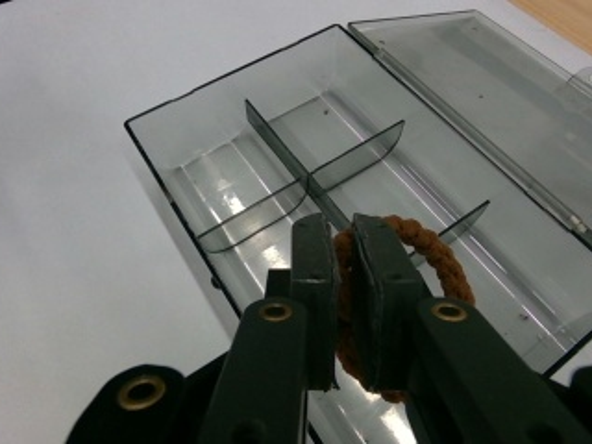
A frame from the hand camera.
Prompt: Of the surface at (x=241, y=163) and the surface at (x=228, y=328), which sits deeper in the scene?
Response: surface at (x=241, y=163)

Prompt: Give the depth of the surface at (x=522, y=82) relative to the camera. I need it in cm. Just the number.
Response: 24.3

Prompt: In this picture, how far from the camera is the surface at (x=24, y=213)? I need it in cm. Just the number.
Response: 21.5

